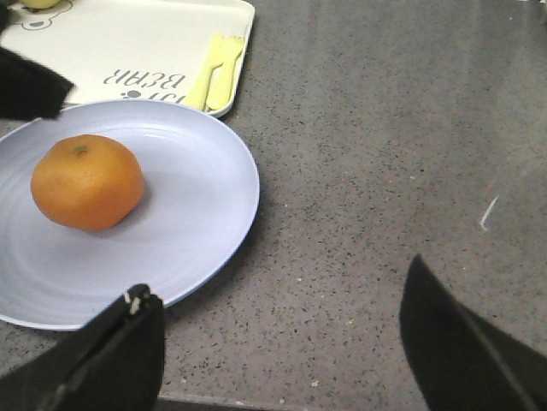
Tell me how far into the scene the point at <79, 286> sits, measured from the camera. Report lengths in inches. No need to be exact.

12 inches

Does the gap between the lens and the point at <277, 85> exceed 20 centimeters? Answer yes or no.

yes

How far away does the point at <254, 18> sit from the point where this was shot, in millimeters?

580 millimeters

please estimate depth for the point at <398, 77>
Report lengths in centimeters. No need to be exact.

49 centimeters

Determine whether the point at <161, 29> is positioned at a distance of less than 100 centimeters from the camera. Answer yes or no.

yes

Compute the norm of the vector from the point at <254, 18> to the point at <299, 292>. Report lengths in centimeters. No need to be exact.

42 centimeters

